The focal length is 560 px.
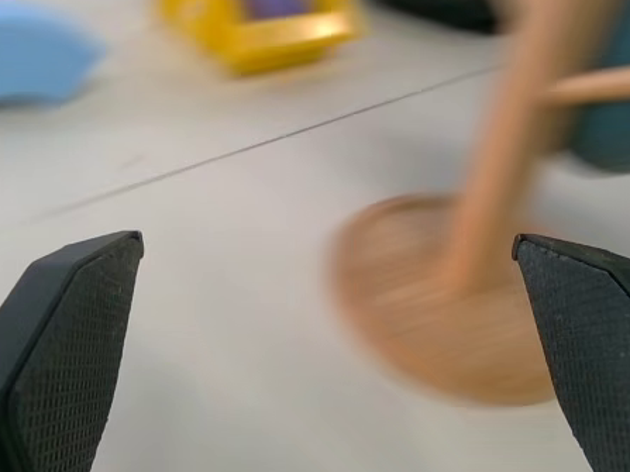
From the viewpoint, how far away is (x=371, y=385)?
22.5 centimetres

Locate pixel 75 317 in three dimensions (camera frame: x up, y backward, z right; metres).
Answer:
(-0.011, -0.071, -0.031)

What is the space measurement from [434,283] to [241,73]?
0.254m

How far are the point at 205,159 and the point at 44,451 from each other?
0.280m

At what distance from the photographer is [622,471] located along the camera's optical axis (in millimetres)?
74

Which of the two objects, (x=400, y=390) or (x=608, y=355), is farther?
(x=400, y=390)

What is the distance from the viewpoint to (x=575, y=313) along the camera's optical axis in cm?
8.5

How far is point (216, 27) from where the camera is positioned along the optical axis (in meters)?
0.397

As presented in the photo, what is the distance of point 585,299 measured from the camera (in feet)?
0.273

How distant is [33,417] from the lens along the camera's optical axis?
6.1cm

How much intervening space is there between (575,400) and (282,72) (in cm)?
40.1

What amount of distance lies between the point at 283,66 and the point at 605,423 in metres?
0.408

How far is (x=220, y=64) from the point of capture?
415 millimetres

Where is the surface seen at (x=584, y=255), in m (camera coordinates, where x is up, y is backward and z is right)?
(-0.003, -0.088, 0.041)

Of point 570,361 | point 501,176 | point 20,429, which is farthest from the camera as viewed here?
point 501,176

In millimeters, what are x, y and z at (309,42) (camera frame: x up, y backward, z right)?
(148, -420, -4)

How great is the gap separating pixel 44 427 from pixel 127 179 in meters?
0.261

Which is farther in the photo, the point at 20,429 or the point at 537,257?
the point at 537,257

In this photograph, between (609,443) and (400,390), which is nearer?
(609,443)

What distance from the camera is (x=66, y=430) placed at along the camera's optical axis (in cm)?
6.9

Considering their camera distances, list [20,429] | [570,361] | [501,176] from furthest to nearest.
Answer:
[501,176]
[570,361]
[20,429]

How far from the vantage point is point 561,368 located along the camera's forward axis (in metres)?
0.088

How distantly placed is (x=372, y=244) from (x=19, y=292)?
0.216 meters
